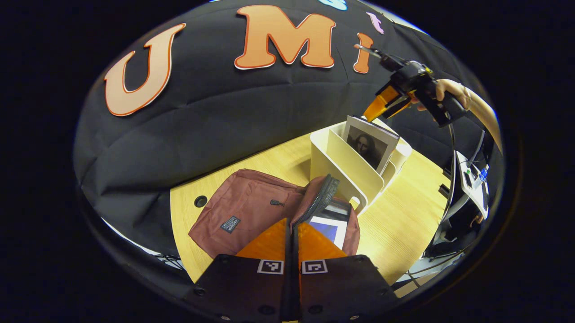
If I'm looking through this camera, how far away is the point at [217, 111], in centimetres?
Approximately 36.2 cm.
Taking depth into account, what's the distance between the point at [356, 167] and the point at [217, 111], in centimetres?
It comes to 44.2 cm.
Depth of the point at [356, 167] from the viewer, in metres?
0.375 m, roughly.
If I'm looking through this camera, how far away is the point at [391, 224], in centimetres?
Looks like 32.2 cm.
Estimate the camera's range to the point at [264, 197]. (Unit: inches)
Looks like 14.0 in.
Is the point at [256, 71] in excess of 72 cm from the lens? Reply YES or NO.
NO
